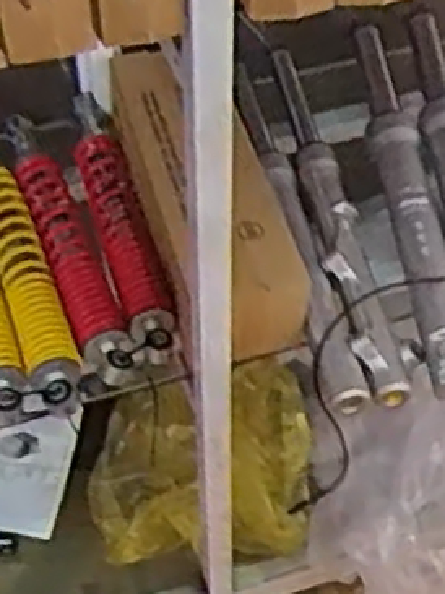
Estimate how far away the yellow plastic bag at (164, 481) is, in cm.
116.7
